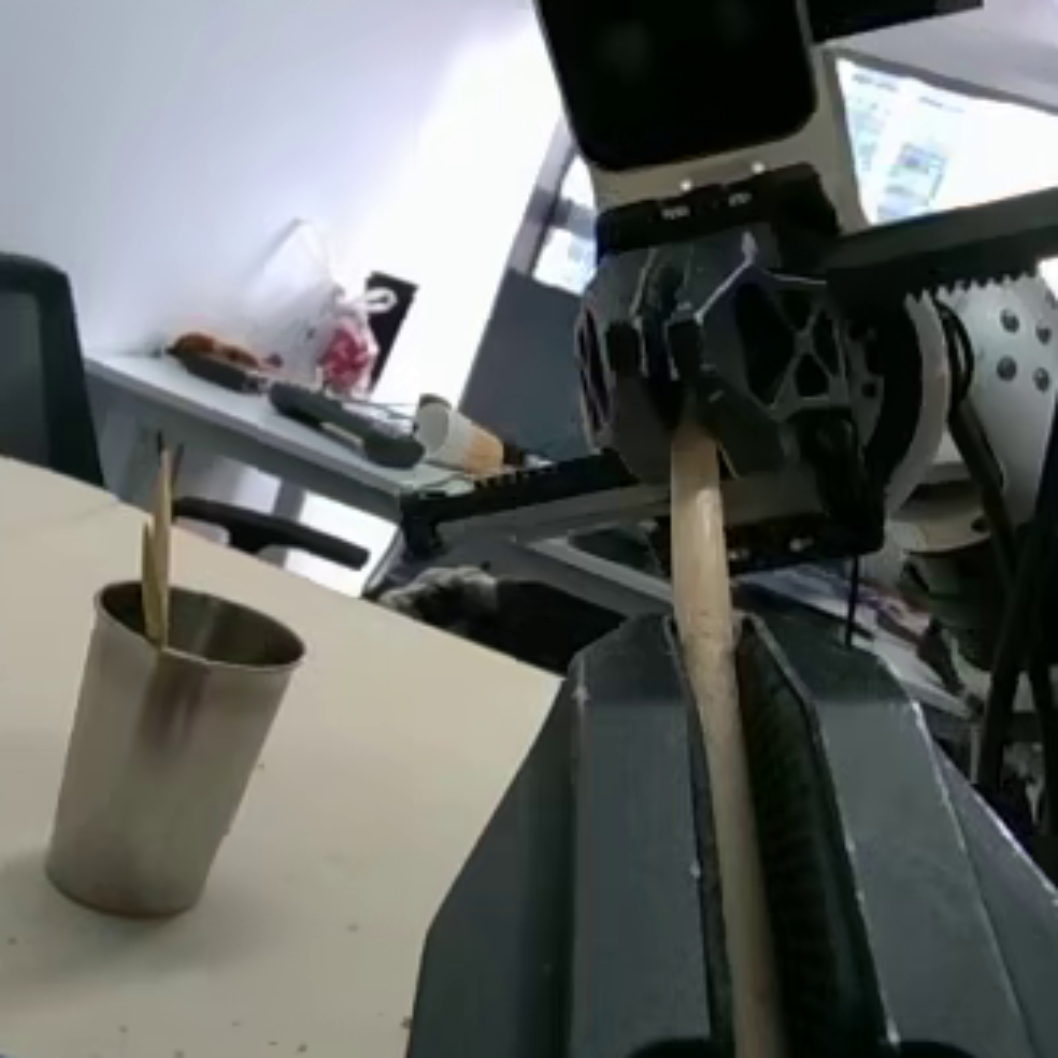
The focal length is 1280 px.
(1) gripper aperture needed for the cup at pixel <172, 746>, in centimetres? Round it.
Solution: 5 centimetres
